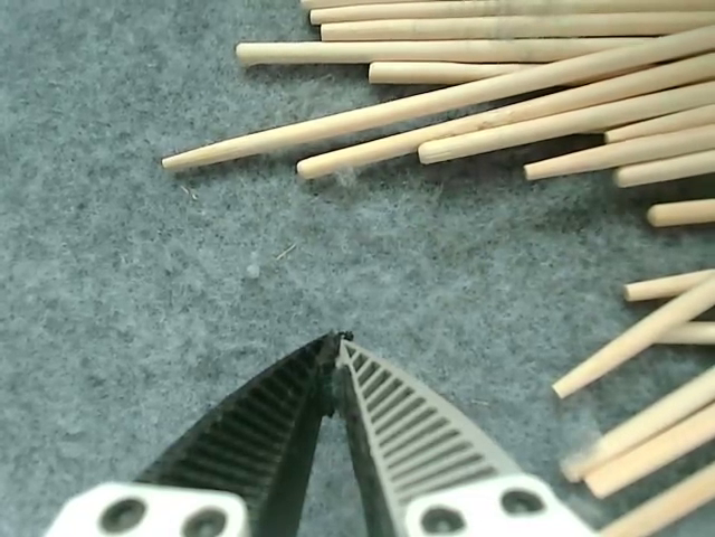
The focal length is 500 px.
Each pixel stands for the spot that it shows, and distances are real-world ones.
dist the spot at (678, 440) to the spot at (602, 496)?
Taking depth into account, the spot at (678, 440) and the spot at (602, 496) are 2 centimeters apart.
Between the spot at (173, 29) and the spot at (678, 440), what's closest to the camera?
Between the spot at (173, 29) and the spot at (678, 440), the one closer to the camera is the spot at (678, 440).
Please determine whether the spot at (31, 159) is closer to the camera than the spot at (610, 97). (Y/N)
N
How much further from the lens than the spot at (602, 496) is the spot at (205, 94)?
The spot at (205, 94) is farther from the camera than the spot at (602, 496) by 3 centimeters.
depth of the spot at (79, 410)
The distance from the camera to the spot at (79, 410) is 15 centimeters.
Taking depth into account, what's the distance between the spot at (610, 97) and the spot at (205, 94)?
As the crow flies, the spot at (610, 97) to the spot at (205, 94) is 11 centimeters.
The spot at (31, 159) is how far from the spot at (173, 29)?
Taking depth into account, the spot at (173, 29) and the spot at (31, 159) are 6 centimeters apart.
